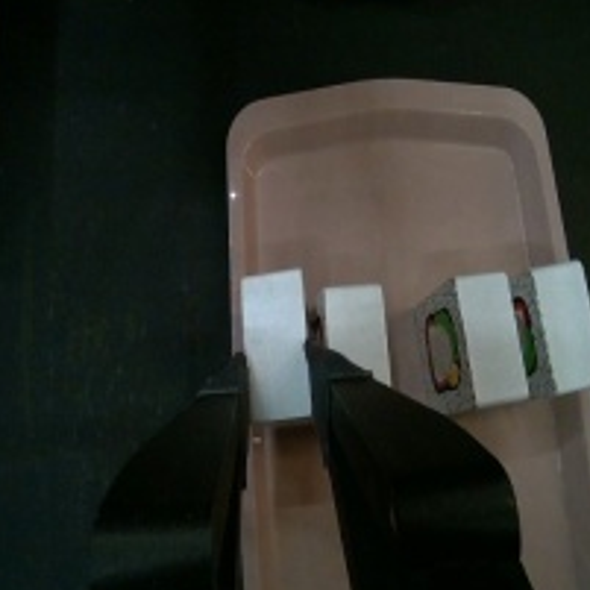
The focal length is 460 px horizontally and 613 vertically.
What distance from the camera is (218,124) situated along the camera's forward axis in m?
0.209

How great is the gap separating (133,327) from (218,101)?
86 mm

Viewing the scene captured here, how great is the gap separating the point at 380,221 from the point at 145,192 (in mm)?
104

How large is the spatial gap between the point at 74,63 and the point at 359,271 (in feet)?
0.495

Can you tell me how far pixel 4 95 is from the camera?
0.674 feet

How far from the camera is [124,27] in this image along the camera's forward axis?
0.704 ft

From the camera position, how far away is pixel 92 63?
21.1 centimetres

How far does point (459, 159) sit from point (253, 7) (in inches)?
4.34

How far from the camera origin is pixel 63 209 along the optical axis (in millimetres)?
199

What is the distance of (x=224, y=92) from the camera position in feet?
0.696

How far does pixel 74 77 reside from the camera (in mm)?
209

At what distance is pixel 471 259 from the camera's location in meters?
0.202

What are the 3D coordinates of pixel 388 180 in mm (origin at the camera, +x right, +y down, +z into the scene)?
(41, -38, 205)

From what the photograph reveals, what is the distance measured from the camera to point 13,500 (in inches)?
7.02

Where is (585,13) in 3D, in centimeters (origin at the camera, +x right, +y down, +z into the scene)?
(14.1, -10.3, 23.0)

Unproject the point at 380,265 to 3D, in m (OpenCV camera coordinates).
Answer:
(0.036, -0.009, 0.199)

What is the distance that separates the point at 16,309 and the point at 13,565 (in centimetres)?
7.8

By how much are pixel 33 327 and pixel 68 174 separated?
0.175 ft
